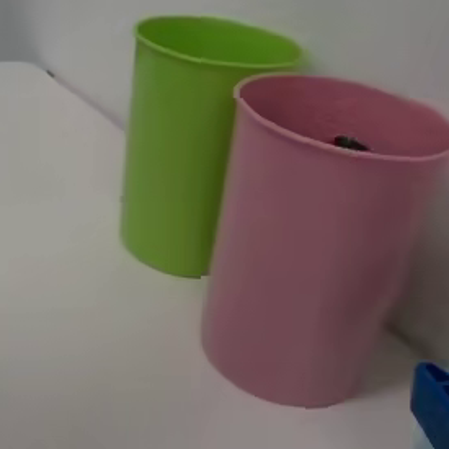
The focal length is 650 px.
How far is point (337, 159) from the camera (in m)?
0.399
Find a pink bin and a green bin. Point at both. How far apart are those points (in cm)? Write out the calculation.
Pink bin: at (306, 258), depth ≈ 44.1 cm
Green bin: at (182, 116), depth ≈ 56.1 cm
Offset in the image plane ≈ 14.1 cm
Depth offset = 56.1 - 44.1 = 12.0 cm
Straight-line distance = √(offset in the image plane² + depth offset²) = √(14.1² + 12.0²) = 18.5 cm
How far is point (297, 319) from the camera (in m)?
0.465
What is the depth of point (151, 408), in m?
0.485
